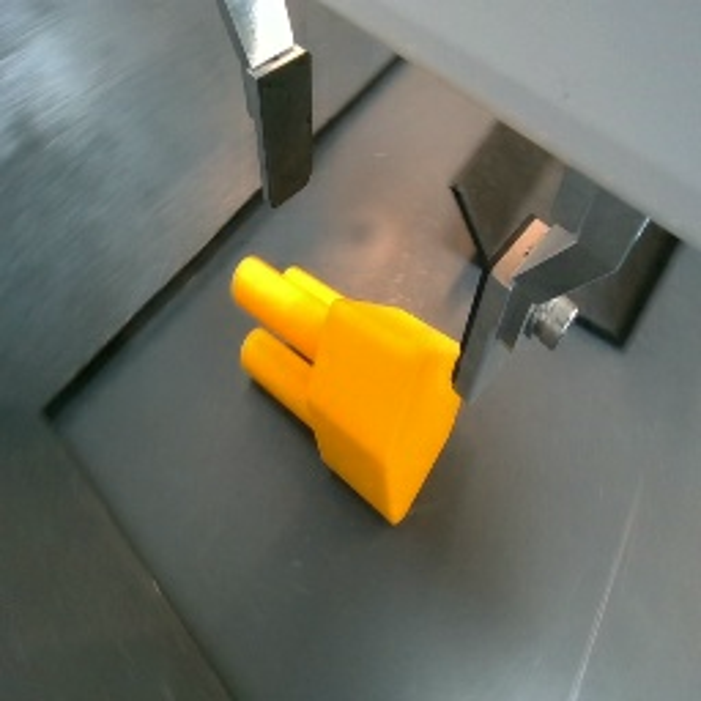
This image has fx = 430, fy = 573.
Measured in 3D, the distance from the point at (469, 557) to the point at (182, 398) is 15.4 cm.
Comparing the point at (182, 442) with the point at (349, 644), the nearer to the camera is the point at (349, 644).
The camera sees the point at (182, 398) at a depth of 22.8 cm.
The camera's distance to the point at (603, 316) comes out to 22.0 cm.
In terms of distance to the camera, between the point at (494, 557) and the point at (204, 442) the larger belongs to the point at (204, 442).
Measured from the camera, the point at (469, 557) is 17.9 cm away.
